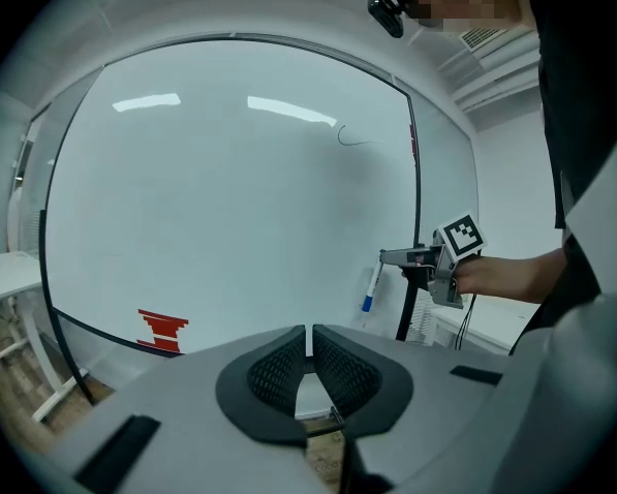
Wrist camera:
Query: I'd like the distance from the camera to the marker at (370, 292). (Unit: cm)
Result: 33.5 cm
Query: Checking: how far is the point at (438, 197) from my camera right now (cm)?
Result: 80.4 cm
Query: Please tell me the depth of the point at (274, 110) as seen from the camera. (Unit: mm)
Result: 288 mm
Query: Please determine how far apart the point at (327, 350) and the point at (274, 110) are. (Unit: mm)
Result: 438 mm
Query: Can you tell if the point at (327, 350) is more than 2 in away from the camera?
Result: Yes
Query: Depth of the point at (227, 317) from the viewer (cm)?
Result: 28.8 cm
